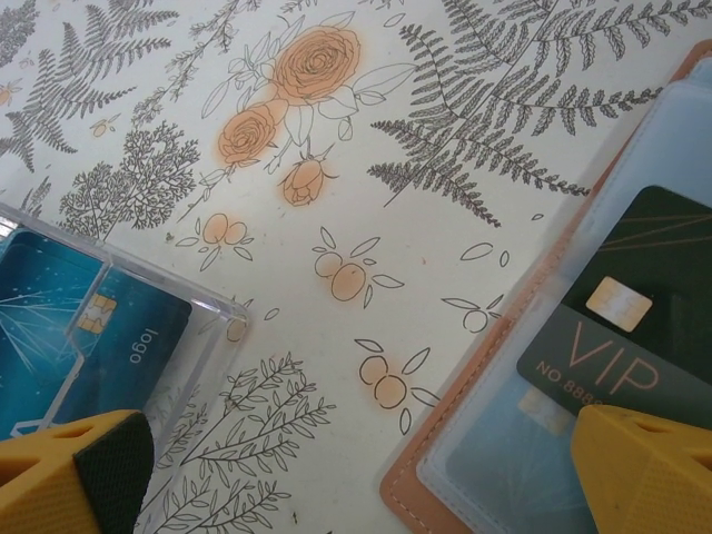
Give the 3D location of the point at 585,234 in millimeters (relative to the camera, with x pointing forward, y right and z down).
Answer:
(118, 64, -9)

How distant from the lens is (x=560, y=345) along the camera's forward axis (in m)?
0.104

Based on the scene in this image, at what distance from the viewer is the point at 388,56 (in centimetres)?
17.0

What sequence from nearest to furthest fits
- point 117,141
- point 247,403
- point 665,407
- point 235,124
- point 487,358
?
point 665,407 < point 487,358 < point 247,403 < point 235,124 < point 117,141

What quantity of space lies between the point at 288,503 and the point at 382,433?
0.111 ft

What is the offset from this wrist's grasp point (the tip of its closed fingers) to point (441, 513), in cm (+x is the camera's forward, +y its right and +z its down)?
(1.5, 2.0, 2.6)

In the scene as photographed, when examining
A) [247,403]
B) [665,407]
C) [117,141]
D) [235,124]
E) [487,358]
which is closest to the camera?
[665,407]

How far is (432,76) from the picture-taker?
159 mm

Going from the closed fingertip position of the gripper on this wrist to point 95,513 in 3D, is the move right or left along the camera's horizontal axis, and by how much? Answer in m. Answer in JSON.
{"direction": "left", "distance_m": 0.047}

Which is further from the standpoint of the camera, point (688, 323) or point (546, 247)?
point (546, 247)

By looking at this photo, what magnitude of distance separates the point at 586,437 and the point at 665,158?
0.252ft

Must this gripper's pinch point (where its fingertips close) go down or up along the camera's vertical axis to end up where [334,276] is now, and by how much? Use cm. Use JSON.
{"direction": "up", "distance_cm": 3.2}

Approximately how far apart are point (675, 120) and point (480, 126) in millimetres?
53

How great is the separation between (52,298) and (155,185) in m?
0.078

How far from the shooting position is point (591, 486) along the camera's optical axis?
8.8 centimetres

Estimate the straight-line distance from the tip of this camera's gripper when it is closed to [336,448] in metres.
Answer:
0.037

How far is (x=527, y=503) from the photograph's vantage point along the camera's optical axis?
99 millimetres

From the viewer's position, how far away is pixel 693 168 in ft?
0.360

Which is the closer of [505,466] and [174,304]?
[505,466]

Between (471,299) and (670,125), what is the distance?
0.071 meters

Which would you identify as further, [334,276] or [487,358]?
[334,276]

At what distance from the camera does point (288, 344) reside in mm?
142

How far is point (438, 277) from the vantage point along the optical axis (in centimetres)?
13.2

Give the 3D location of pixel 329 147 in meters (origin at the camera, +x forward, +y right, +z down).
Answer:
(0.164, -0.008, -0.045)

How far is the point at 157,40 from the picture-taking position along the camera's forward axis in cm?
22.7

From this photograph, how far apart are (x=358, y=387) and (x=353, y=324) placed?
0.063 feet

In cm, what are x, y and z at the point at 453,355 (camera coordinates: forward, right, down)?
(12.3, 2.9, 2.5)
